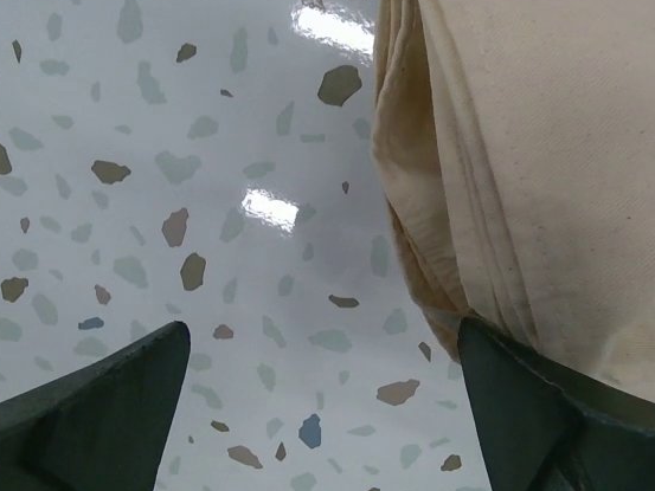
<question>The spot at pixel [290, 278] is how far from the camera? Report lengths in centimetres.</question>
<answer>21.8</answer>
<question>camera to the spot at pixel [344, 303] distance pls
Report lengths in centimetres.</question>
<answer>21.6</answer>
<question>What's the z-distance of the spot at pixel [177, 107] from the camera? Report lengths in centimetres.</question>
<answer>20.6</answer>
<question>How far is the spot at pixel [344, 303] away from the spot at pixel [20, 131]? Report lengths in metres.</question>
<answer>0.173</answer>
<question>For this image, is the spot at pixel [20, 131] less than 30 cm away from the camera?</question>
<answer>Yes.</answer>
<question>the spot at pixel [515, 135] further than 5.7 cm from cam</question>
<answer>Yes.</answer>
